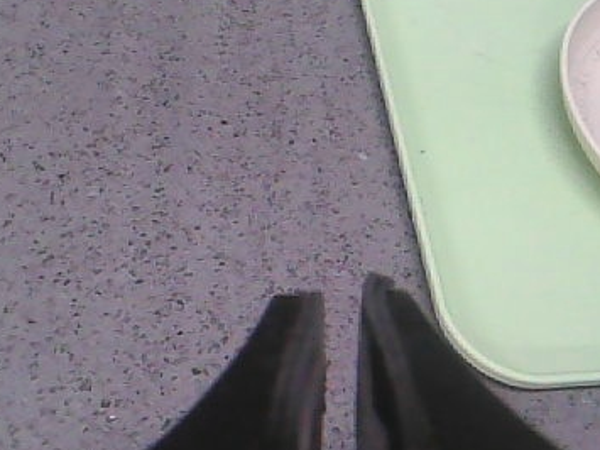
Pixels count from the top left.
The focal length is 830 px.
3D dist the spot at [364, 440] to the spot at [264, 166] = 24.8 cm
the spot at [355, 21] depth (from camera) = 42.1 cm
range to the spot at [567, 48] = 38.3 cm
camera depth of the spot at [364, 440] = 11.6 cm
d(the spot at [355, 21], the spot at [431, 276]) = 16.2 cm
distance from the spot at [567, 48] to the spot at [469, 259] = 12.0 cm
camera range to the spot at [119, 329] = 30.6 cm
